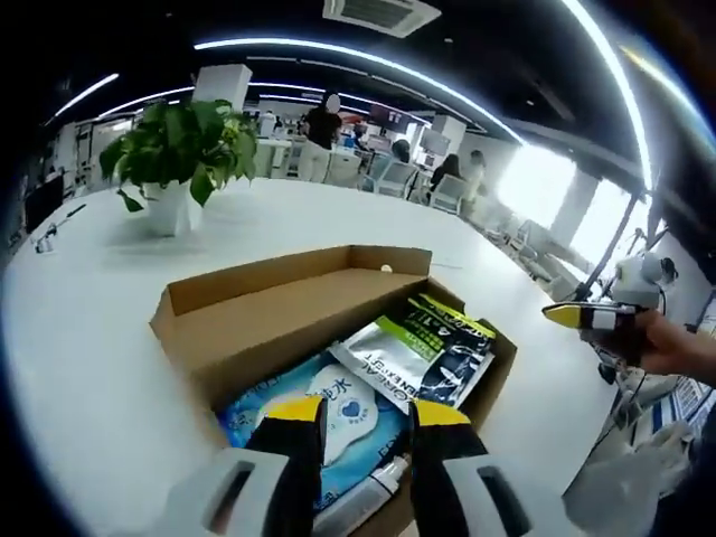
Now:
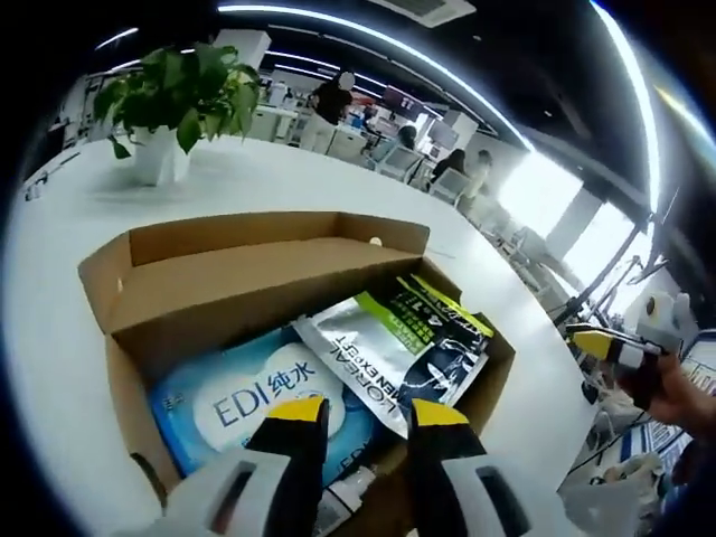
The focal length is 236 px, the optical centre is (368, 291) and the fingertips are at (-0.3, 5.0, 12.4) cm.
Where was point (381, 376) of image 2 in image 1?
[403, 381]
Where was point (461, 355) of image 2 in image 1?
[468, 356]
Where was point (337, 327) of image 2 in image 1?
[364, 347]
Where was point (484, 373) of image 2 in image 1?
[492, 369]
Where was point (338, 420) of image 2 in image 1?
[373, 419]
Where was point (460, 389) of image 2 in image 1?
[468, 386]
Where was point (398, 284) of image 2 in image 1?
[410, 305]
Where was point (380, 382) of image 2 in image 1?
[403, 385]
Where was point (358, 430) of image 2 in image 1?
[390, 425]
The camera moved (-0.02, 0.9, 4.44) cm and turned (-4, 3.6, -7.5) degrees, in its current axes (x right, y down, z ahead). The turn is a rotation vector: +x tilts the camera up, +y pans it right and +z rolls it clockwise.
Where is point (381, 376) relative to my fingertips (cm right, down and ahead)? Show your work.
In image 1: (403, 381)
Lens distortion: too large to triangulate
Estimated depth ≈ 15.4 cm
Right of the camera ≈ 0.9 cm
Down from the camera ≈ 5.8 cm
From the fingertips = (right, down, depth) - fingertips = (0.9, 5.8, 15.4) - (-0.3, 5.0, 12.4) = (1.2, 0.8, 3.0) cm
Would the fingertips close on that exact spot? no
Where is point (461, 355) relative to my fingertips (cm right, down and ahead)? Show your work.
In image 1: (468, 356)
Lens distortion: too large to triangulate
Estimated depth ≈ 19.1 cm
Right of the camera ≈ 8.2 cm
Down from the camera ≈ 5.6 cm
From the fingertips = (right, down, depth) - fingertips = (8.2, 5.6, 19.1) - (-0.3, 5.0, 12.4) = (8.5, 0.6, 6.7) cm
Would the fingertips close on that exact spot? no
